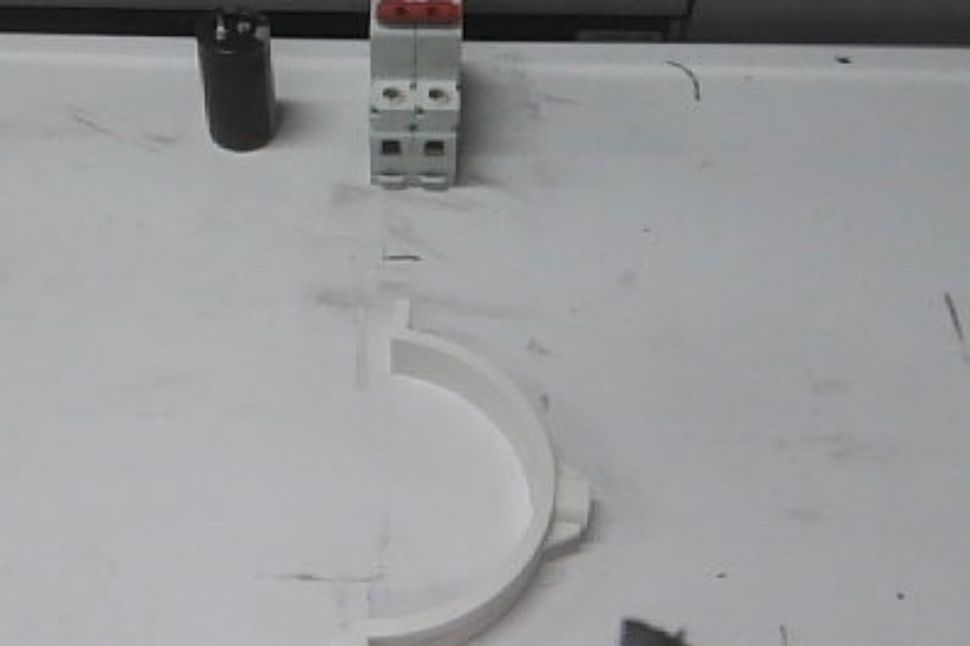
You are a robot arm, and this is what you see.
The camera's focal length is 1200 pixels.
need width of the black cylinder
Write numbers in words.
three centimetres

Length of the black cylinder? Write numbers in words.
six centimetres

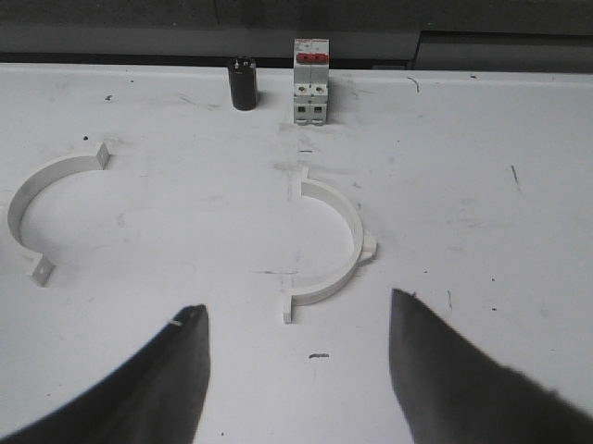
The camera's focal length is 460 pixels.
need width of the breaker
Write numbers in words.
three centimetres

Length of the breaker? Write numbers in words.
eight centimetres

